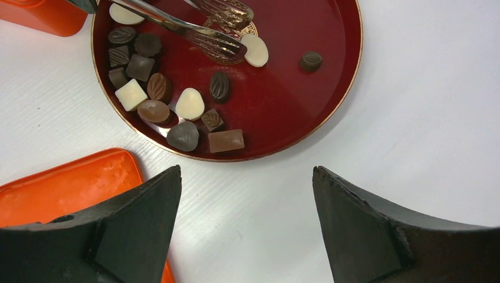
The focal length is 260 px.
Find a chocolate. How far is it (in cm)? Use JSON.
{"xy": [224, 141], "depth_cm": 26.7}
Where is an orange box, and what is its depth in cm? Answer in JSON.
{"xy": [54, 17], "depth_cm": 27.8}
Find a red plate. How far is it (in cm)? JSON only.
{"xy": [285, 99], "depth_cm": 29.1}
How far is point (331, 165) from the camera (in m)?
0.283
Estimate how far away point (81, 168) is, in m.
0.279
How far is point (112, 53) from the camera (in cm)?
28.5
